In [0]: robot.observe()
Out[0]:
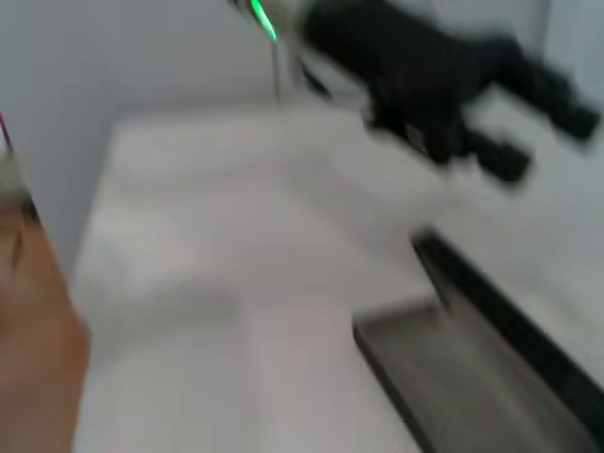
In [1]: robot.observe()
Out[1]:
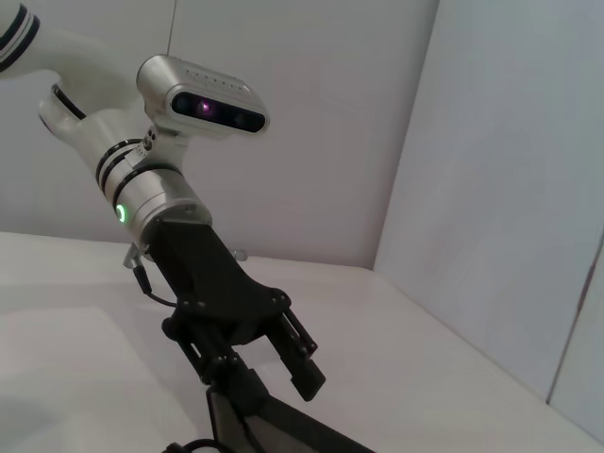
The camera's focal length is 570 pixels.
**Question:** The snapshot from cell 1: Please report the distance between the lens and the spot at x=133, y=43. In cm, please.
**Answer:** 73.1 centimeters

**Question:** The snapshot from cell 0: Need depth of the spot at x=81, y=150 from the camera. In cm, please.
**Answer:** 79.3 centimeters

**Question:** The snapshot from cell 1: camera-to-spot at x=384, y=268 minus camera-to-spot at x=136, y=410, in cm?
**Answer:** 44.6 centimeters

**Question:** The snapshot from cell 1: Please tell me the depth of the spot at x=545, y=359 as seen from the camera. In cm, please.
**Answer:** 59.6 centimeters

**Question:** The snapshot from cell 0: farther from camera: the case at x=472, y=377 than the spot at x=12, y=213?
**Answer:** nope

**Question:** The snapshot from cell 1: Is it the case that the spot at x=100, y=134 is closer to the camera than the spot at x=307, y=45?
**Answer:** yep

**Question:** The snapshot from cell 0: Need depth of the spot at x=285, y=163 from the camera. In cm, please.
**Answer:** 64.8 centimeters

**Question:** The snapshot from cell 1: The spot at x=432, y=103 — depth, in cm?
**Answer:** 81.6 centimeters

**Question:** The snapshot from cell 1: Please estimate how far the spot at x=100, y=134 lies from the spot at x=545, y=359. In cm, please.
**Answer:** 47.9 centimeters

